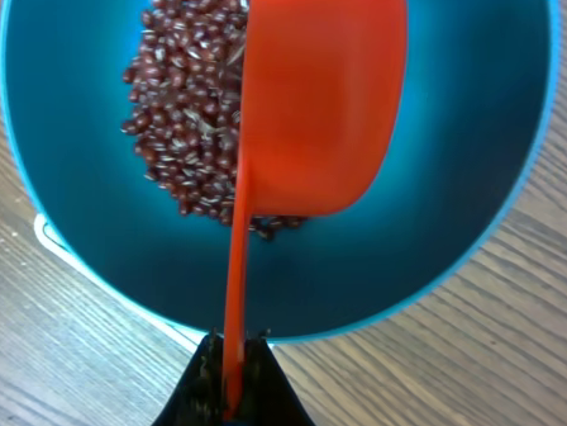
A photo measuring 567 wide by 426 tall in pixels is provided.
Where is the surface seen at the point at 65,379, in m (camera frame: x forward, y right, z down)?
(0.259, -0.145, 0.110)

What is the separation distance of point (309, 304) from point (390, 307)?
0.097ft

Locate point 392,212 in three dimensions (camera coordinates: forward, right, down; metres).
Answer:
(0.171, 0.044, 0.000)

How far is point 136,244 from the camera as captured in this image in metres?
0.16

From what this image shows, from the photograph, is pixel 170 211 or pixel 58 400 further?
pixel 58 400

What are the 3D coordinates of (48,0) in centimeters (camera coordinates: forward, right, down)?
(12.9, -7.9, -7.2)

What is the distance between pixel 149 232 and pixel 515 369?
0.695 feet

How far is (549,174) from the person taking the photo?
8.65 inches

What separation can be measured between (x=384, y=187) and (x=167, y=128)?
95mm

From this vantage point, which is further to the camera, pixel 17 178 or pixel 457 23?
pixel 17 178

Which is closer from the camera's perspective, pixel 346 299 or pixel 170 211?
pixel 346 299

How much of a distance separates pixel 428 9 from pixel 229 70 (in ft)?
0.25

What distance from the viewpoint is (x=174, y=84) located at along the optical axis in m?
0.17

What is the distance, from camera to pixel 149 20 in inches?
6.56

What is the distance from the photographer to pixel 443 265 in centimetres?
12.9

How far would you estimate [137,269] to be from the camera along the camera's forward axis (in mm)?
147

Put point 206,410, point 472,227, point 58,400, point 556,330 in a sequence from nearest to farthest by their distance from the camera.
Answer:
point 206,410, point 472,227, point 556,330, point 58,400

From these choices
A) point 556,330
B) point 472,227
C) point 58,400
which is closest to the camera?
point 472,227

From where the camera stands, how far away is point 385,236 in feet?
0.54

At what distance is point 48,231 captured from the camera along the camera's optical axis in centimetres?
22.3

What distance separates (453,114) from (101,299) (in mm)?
217

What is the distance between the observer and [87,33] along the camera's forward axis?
150 millimetres
